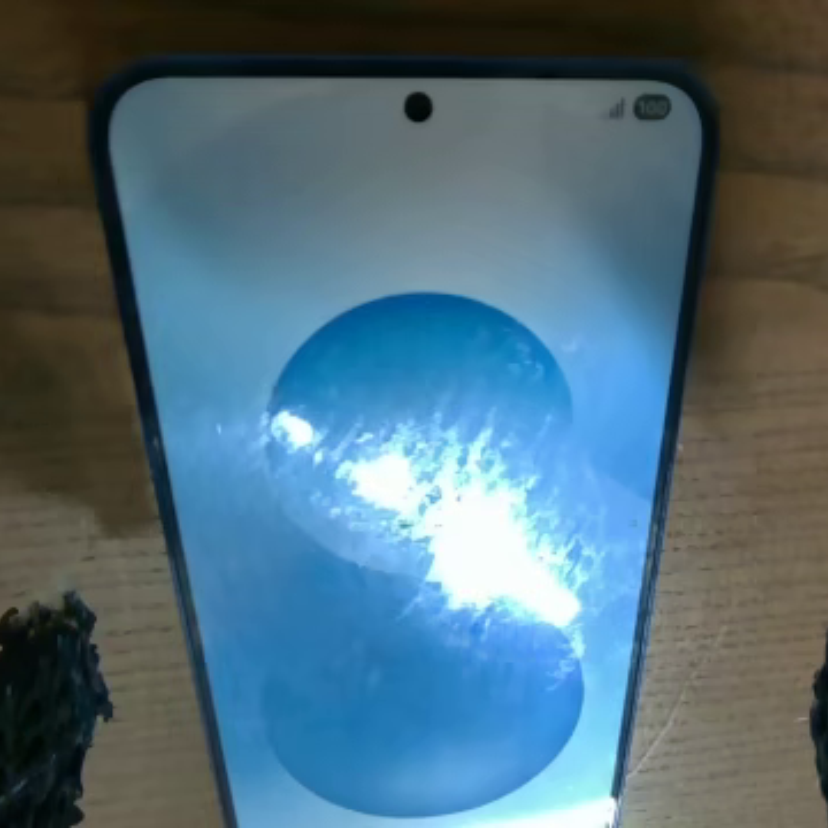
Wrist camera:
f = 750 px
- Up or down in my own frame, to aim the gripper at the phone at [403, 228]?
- It's up.
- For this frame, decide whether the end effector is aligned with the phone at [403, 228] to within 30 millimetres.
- no
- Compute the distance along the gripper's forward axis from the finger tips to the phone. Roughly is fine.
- Around 26 millimetres forward.
